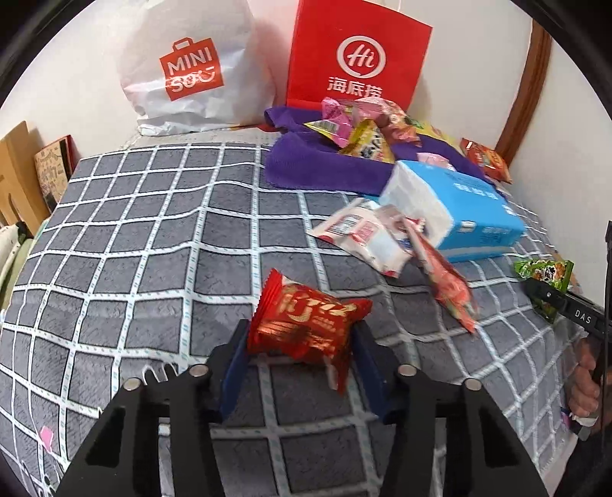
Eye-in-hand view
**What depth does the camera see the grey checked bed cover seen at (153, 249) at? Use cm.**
Approximately 14.6 cm.

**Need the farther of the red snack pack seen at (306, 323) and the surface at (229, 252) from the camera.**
The surface at (229, 252).

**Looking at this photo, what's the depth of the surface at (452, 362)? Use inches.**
Approximately 4.8 in.

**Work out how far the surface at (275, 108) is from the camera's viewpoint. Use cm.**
Approximately 30.4 cm.

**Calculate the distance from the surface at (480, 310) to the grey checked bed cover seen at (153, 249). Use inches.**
Approximately 10.4 in.

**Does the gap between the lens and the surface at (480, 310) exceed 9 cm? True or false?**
True.

